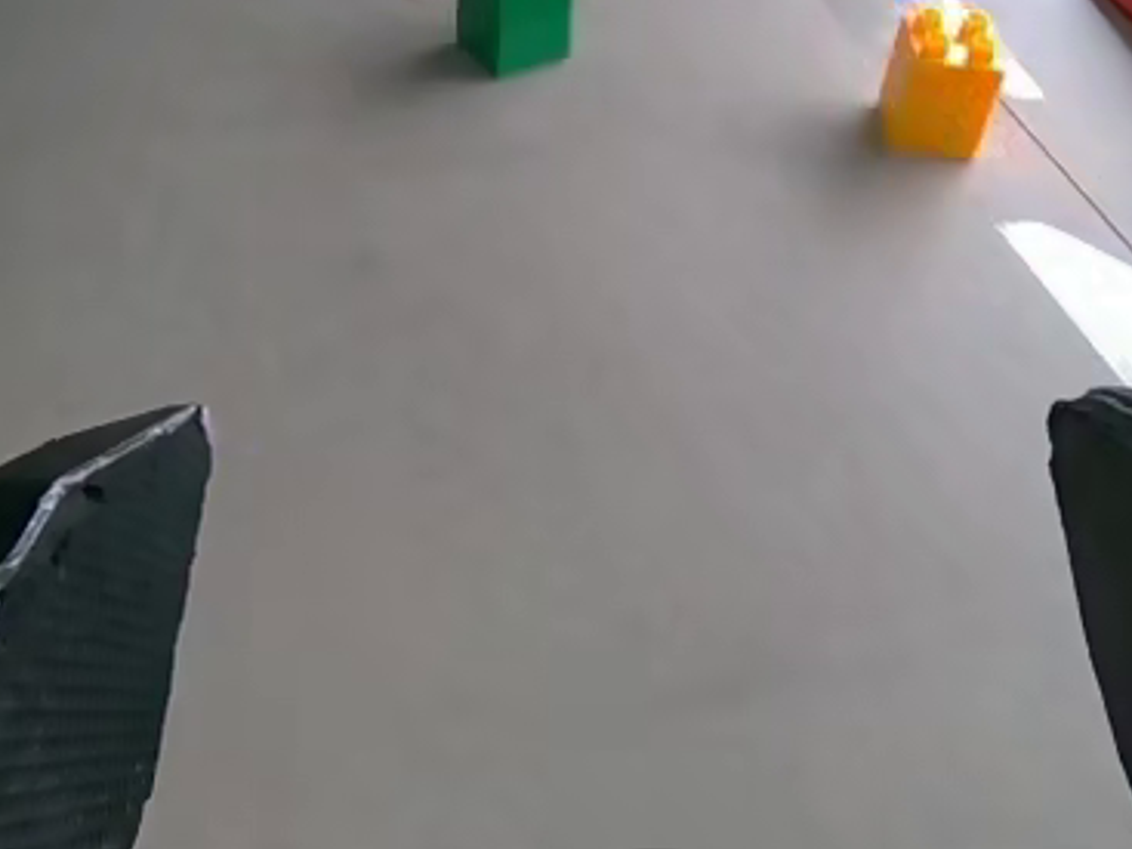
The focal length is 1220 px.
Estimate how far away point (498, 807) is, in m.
0.239
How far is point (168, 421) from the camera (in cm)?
9.4
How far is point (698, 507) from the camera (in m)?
0.294
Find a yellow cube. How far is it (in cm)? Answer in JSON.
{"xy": [942, 75], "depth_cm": 39.1}
